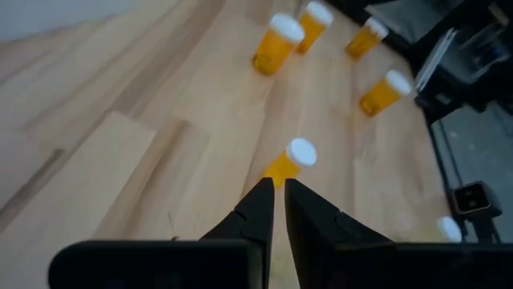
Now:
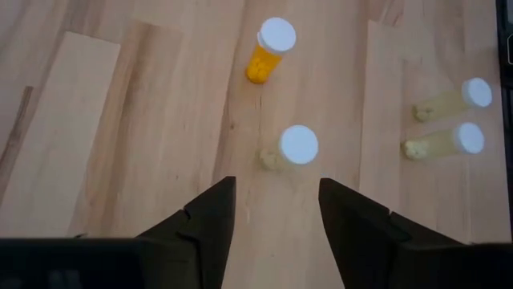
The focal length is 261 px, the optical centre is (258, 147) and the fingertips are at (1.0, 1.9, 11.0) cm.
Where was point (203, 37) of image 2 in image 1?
[228, 142]
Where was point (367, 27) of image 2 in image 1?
[354, 163]
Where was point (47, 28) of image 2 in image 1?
[97, 106]
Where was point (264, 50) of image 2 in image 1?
[289, 161]
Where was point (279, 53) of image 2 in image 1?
[302, 166]
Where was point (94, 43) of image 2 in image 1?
[133, 126]
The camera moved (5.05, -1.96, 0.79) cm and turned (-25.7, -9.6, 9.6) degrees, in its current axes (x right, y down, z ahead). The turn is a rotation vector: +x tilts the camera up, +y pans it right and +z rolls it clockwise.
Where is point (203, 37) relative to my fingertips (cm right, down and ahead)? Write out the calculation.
Same point in image 1: (228, 142)
Lens distortion: small
Corrected for the turn = (228, 142) rotated by (25.7, 9.6, -9.6) degrees = (260, 18)
Parallax in x = 260 - 203 = 57 px
Pixels from centre = 260 - 258 = 2 px
Depth = (focal length × move right - pixels from centre × move ahead) / parallax = (261 × 5.05 - 2 × 0.79) / 57 = (1318.05 - 1.58) / 57 = 1316.47 / 57 = 23.1 cm
Right of the camera = (x - centre x) × depth / focal length = (203 - 258) × 23.1 / 261 = -4.9 cm
Down from the camera = (y - centre y) × depth / focal length = (37 - 147) × 23.1 / 261 = -9.7 cm
From the fingertips = (right, down, depth) - fingertips = (-4.9, -9.7, 23.1) - (1.0, 1.9, 11.0) = (-5.9, -11.6, 12.1) cm
Would closing now pinch that exact spot? no
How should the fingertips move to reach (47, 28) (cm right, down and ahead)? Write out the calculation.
Same point in image 1: (97, 106)
Lens distortion: small
Corrected for the turn = (97, 106) rotated by (25.7, 9.6, -9.6) degrees = (118, 7)
Parallax in x = 118 - 47 = 71 px
Pixels from centre = 118 - 258 = -140 px
Depth = (focal length × move right - pixels from centre × move ahead) / parallax = (261 × 5.05 - (-140) × 0.79) / 71 = (1318.05 - (-110.6)) / 71 = 1428.65 / 71 = 20.1 cm
Right of the camera ≈ -16.5 cm
Down from the camera ≈ -9.3 cm
From the fingertips = (right, down, depth) - fingertips = (-16.5, -9.3, 20.1) - (1.0, 1.9, 11.0) = (-17.5, -11.2, 9.1) cm
Would closing now pinch that exact spot? no
